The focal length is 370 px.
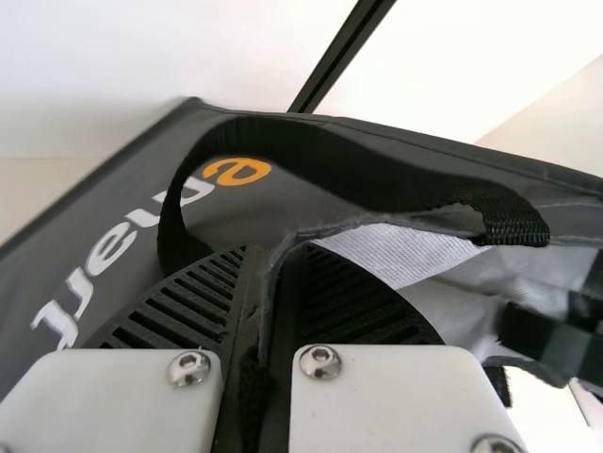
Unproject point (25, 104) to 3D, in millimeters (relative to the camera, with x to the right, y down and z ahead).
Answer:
(-271, -114, 357)

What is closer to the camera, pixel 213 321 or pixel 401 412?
pixel 401 412

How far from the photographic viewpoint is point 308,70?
0.44m

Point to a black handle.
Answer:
(330, 161)

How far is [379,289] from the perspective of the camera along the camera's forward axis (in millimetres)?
99

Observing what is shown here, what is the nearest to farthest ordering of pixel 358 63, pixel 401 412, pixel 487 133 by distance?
pixel 401 412, pixel 358 63, pixel 487 133

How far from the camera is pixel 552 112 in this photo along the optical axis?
682 millimetres

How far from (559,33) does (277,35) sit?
42.3cm

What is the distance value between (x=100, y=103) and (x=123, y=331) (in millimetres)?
379

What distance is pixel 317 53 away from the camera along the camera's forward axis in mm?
415

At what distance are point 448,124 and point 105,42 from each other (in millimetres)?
580

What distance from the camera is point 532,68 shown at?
23.04 inches

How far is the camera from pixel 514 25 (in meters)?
0.47

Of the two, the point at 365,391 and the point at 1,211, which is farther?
the point at 1,211

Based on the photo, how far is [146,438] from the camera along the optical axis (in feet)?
0.19

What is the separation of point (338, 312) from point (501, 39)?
54.3cm

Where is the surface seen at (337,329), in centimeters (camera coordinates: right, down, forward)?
(0.9, 2.6, 8.7)

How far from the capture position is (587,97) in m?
0.64
